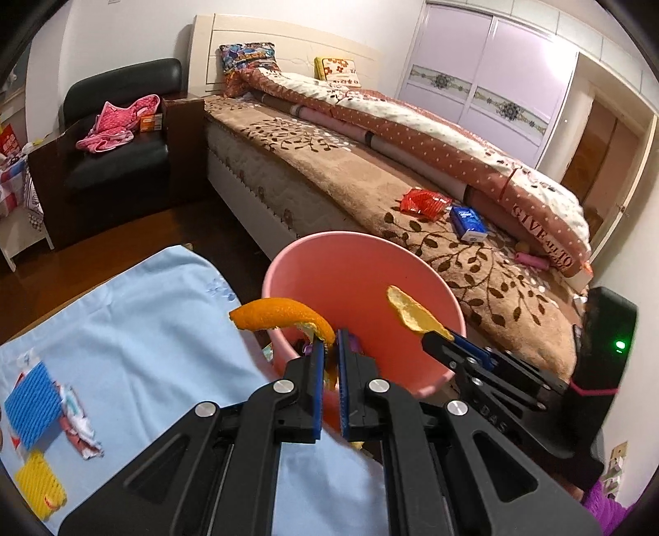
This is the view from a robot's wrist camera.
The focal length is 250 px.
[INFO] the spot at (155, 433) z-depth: 6 in
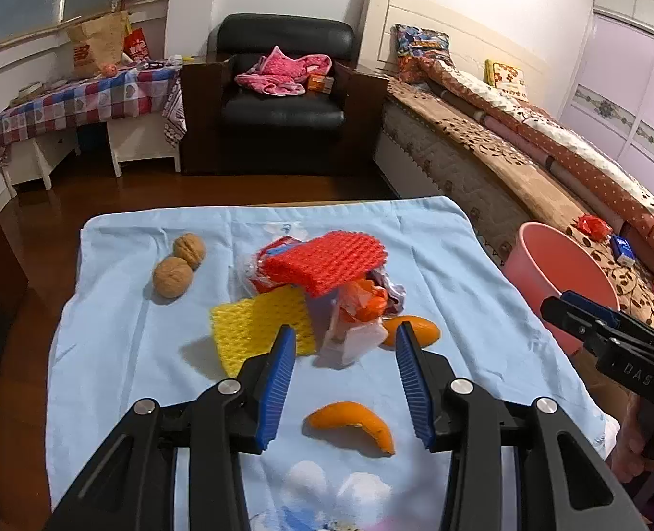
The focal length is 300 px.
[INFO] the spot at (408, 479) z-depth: 7 in
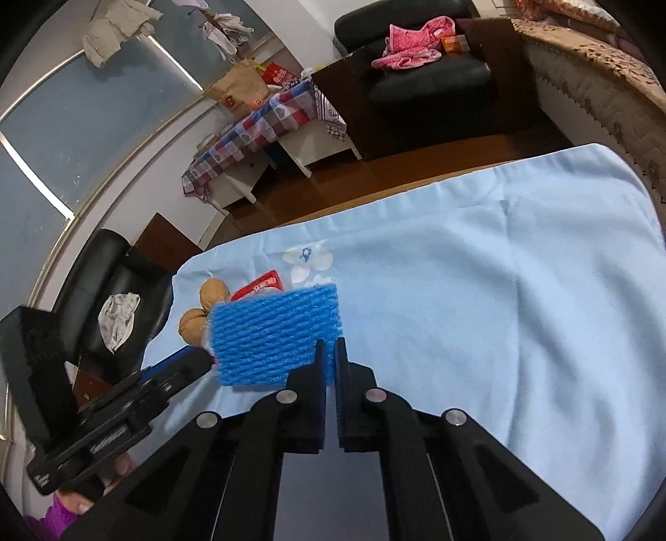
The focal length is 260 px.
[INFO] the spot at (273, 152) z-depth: 70 in
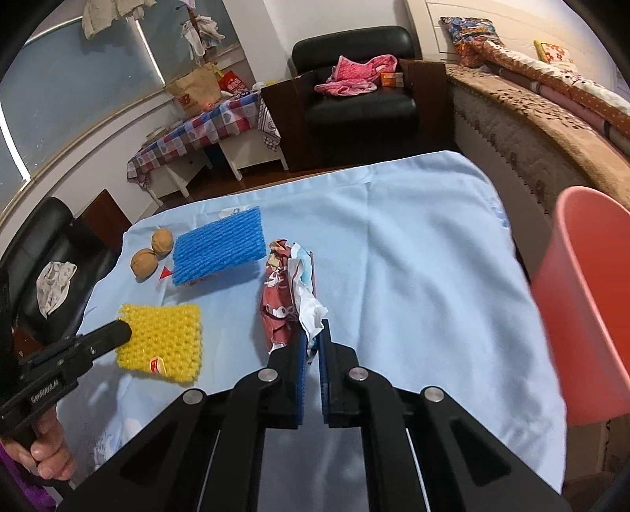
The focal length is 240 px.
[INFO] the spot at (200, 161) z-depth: 69 in
